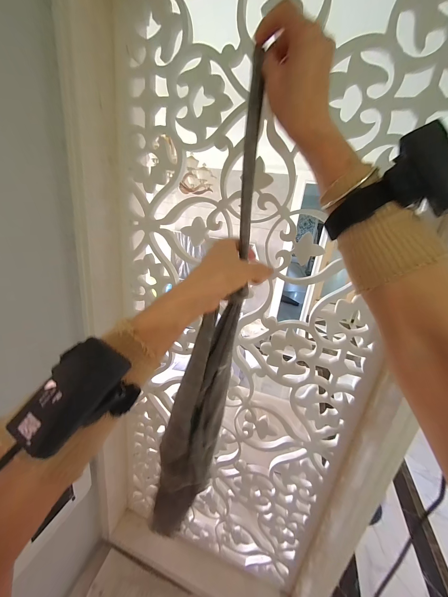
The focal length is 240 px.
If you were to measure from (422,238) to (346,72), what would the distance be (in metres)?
0.287

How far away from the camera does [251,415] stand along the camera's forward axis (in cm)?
53.2

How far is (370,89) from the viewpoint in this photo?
32.0 centimetres

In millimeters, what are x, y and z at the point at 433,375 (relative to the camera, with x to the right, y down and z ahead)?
(162, 60, 185)

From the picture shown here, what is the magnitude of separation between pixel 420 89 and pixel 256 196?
23.8cm

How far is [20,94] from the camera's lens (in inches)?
14.81

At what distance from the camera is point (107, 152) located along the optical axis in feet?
1.427

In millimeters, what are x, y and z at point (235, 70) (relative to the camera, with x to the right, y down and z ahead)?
(18, -349, 363)

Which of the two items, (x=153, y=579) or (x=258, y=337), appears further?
(x=153, y=579)

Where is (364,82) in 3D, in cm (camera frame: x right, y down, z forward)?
(18.9, -29.1, 32.0)

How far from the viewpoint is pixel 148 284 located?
20.15 inches

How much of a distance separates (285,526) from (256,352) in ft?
1.587

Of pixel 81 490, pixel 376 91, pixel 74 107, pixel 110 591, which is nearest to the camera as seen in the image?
pixel 376 91

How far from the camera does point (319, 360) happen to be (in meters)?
0.447

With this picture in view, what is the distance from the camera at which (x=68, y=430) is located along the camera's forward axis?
14.7cm

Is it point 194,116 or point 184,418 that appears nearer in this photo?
point 184,418

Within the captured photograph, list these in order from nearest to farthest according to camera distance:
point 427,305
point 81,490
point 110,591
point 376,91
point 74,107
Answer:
point 427,305, point 376,91, point 74,107, point 81,490, point 110,591

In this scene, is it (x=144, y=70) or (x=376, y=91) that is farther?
(x=144, y=70)

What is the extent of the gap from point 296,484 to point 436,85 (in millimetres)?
749

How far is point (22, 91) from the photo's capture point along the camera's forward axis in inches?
14.84

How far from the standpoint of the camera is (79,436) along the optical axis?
6.68 inches

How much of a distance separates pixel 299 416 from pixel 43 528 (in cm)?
58.9

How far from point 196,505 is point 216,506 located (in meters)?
0.063
